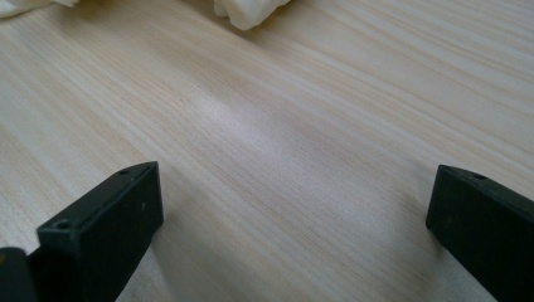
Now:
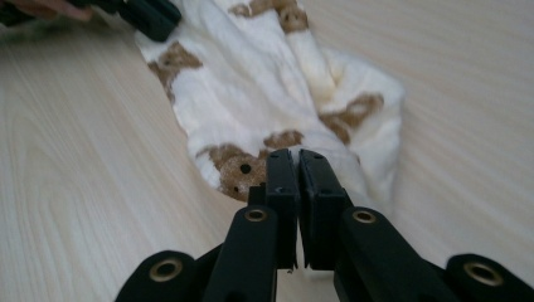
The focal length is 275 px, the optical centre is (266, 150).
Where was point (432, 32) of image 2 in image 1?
out of view
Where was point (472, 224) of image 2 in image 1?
[445, 79]
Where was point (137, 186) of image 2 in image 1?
[16, 100]
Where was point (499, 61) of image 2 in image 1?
out of view
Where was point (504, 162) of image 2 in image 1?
[465, 18]
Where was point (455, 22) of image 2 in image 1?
out of view
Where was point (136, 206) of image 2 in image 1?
[16, 123]
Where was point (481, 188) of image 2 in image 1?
[448, 44]
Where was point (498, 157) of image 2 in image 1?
[459, 14]
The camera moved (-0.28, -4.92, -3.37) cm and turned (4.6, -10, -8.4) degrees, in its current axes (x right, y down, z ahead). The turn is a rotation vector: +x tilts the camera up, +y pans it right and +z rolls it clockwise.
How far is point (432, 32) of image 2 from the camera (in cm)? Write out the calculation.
Match in image 1: out of view, so can't triangulate
Depth ≈ 23.1 cm
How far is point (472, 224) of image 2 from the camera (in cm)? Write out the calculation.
Match in image 1: (445, 79)
Lens distortion: small
With the camera's turn undone = (445, 79) rotated by (-4.6, 10, 8.4) degrees = (528, 127)
Disparity in y = 127 − 224 = -97 px
Pixels from centre = 127 − 150 = -23 px
Depth = (focal length × move down − pixels from centre × move ahead) / disparity = (275 × (-4.92) − (-23) × (-3.37)) / (-97) = (-1353 − 77.51) / (-97) = -1430.51 / (-97) = 14.7 cm
